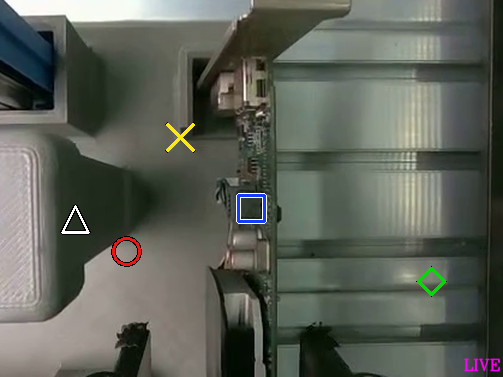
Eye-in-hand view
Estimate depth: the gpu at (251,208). I'd estimate 13.7cm.
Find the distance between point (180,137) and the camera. That's 19.8cm.
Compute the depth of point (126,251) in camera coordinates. The depth is 20.4cm.
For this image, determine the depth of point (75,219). I'd say 7.6cm.
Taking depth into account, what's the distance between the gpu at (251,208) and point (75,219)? roughly 6.7cm
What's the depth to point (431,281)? 22.2cm.
